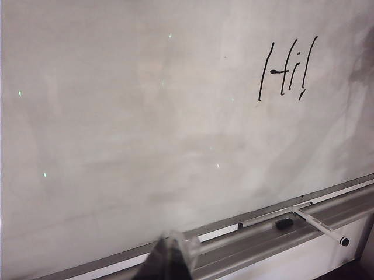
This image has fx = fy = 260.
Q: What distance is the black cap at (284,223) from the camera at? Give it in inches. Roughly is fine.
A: about 21in
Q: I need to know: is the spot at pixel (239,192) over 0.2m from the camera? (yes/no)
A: yes
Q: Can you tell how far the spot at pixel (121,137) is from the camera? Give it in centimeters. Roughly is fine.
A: about 34cm
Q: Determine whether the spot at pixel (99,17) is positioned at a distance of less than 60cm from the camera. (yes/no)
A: yes
